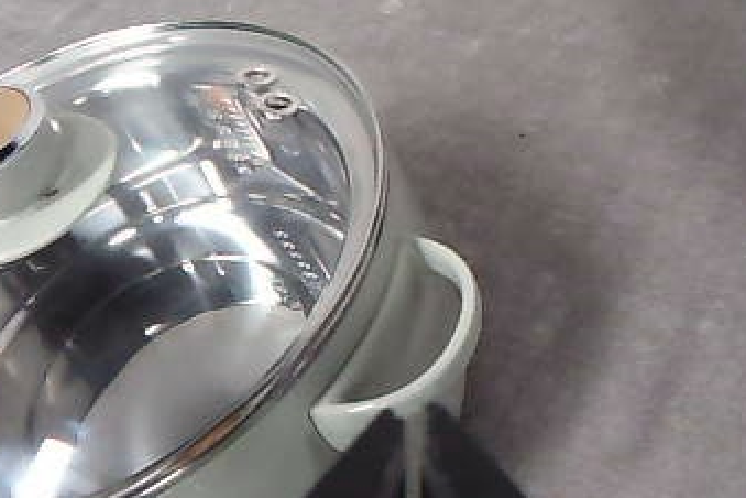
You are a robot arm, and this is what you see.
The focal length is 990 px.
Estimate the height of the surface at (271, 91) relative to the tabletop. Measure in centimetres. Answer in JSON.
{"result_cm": 13.1}
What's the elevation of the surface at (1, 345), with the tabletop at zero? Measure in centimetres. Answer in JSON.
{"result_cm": 5.2}
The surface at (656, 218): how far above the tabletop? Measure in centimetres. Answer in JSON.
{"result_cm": 0.0}
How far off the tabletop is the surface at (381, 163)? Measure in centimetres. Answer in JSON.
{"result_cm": 13.6}
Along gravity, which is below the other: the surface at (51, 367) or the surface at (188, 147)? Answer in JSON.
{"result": "surface at (51, 367)"}
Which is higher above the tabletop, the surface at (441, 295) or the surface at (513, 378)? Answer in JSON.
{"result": "surface at (441, 295)"}
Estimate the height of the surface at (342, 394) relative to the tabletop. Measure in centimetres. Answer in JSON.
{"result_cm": 11.8}
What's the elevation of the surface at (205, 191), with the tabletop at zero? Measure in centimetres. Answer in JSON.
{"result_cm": 8.0}
